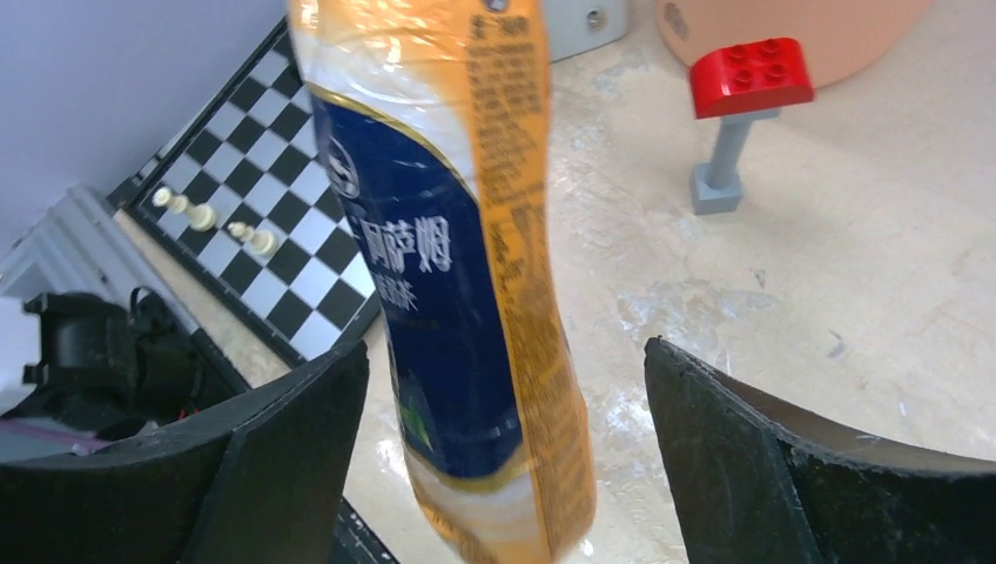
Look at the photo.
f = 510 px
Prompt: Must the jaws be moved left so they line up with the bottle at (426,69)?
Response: Yes

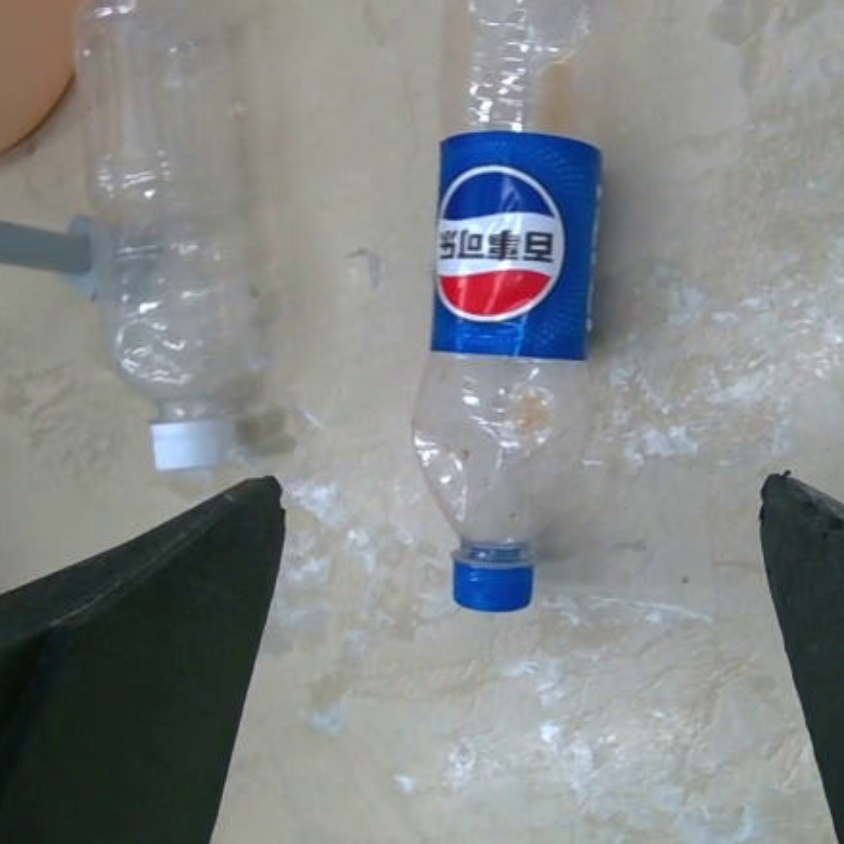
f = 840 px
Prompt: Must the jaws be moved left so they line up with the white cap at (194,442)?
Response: Yes

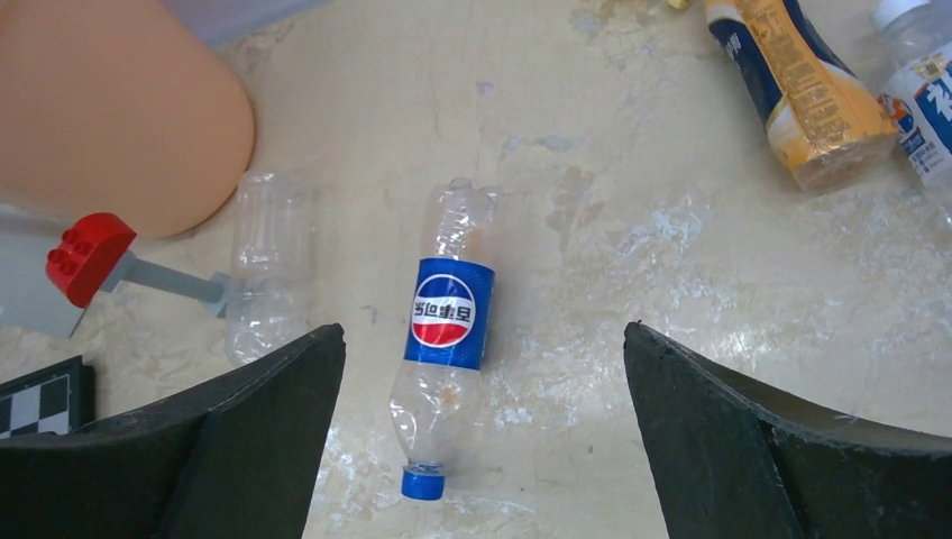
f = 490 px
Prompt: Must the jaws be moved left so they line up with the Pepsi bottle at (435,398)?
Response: Yes

